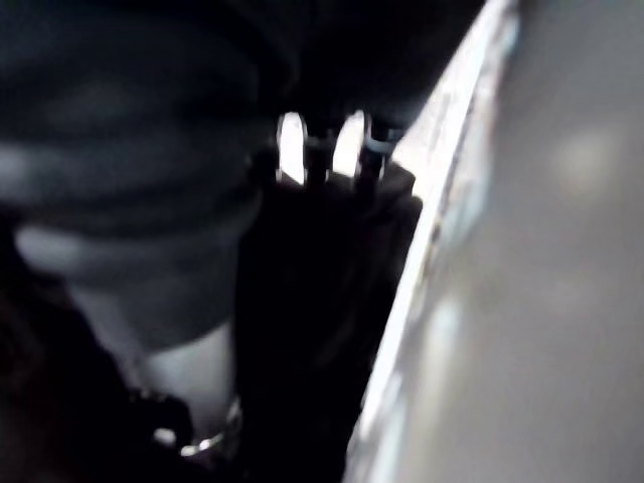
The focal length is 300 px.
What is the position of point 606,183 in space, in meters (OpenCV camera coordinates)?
(0.079, -0.019, 0.081)

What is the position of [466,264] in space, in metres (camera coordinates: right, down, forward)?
(0.039, 0.003, 0.078)

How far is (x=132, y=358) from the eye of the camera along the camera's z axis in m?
0.077

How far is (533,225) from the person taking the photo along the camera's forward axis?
72mm

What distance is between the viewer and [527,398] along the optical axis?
0.056 metres

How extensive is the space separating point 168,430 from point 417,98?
0.564 ft

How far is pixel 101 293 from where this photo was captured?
2.38 inches

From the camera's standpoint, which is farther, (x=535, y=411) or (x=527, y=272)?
(x=527, y=272)

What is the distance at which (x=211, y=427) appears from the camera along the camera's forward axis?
8.9cm

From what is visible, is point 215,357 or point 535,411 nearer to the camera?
point 535,411

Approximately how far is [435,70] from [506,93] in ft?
0.066

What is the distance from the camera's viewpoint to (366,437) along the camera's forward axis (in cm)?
8.0

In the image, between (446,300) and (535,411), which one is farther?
(446,300)

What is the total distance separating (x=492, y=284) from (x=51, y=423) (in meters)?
0.128

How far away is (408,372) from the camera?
0.254ft

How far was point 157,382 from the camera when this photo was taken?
0.077 meters

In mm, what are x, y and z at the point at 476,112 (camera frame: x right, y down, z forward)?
(48, -41, 90)

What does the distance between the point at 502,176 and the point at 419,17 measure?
0.145 feet

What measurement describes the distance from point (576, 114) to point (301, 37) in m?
0.090

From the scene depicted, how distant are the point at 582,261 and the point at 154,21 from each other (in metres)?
0.127

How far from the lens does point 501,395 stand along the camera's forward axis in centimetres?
5.9
